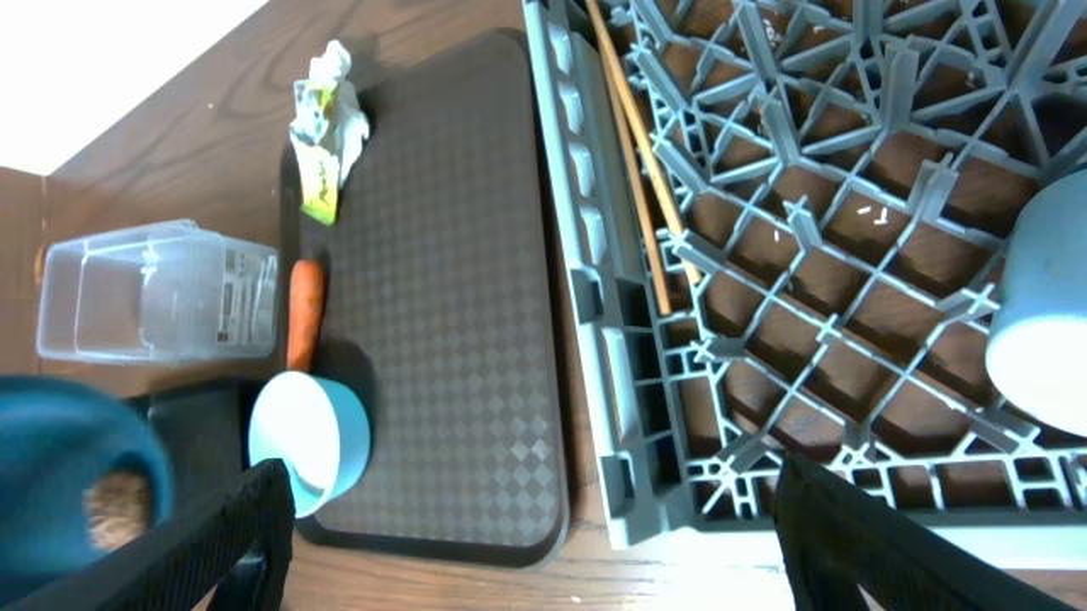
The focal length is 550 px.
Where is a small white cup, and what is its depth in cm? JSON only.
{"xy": [308, 423], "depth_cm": 49.6}
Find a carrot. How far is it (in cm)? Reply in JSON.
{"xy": [308, 274], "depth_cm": 50.7}
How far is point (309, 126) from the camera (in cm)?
49.0
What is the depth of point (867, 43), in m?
0.300
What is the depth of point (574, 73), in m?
0.329
